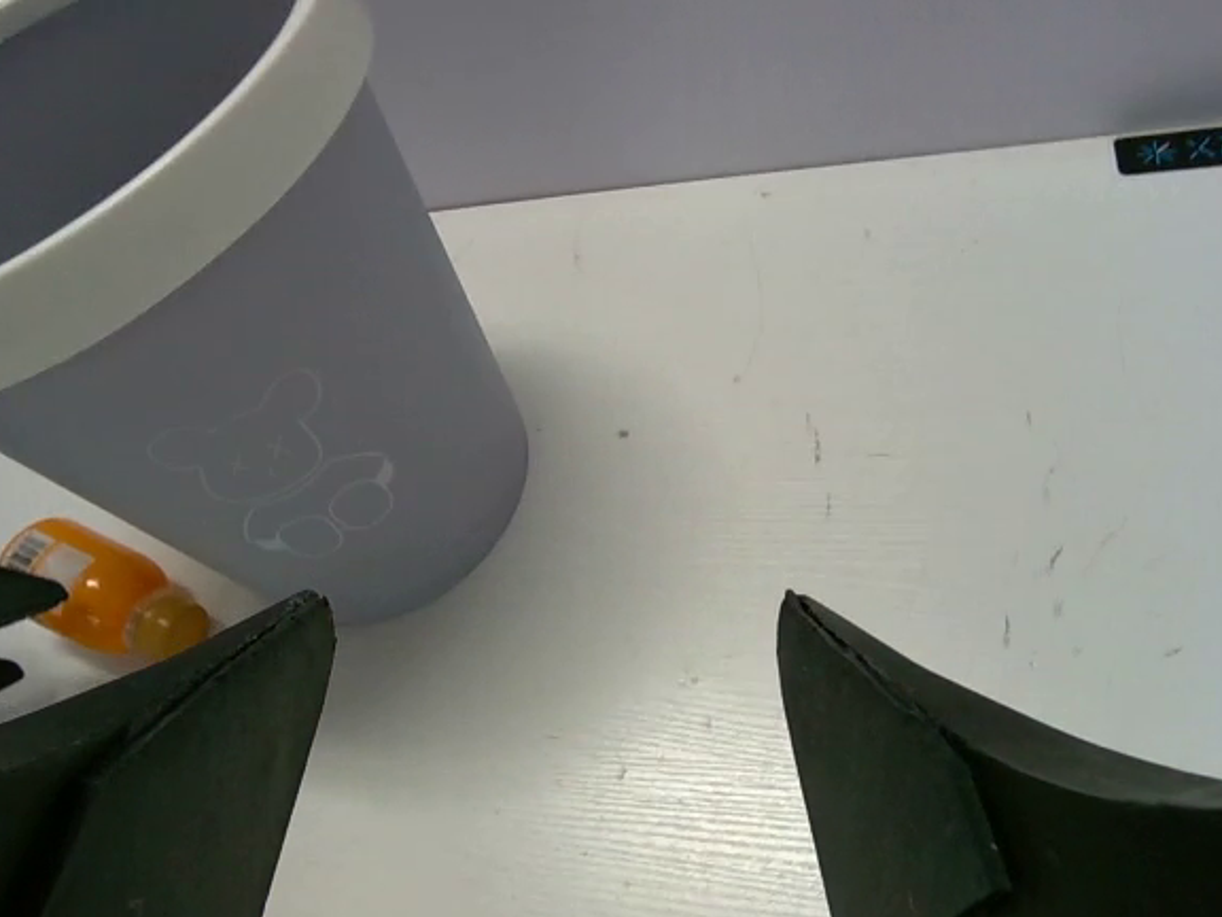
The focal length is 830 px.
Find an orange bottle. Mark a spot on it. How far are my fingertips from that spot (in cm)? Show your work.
Where the fingertips would meet: at (553, 615), depth ≈ 14.9 cm
Orange bottle: at (124, 610), depth ≈ 47.4 cm
Ahead = object depth - fingertip depth = 47.4 - 14.9 = 32.5 cm
Right of the fingertips ≈ -26.1 cm
Down from the fingertips ≈ 3.4 cm
Straight-line distance = sqrt(ahead^2 + right^2 + down^2) = sqrt(32.5^2 + (-26.1)^2 + 3.4^2) = 41.8 cm
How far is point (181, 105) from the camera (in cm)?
40.8
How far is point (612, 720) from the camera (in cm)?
40.5
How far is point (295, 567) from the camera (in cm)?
40.0
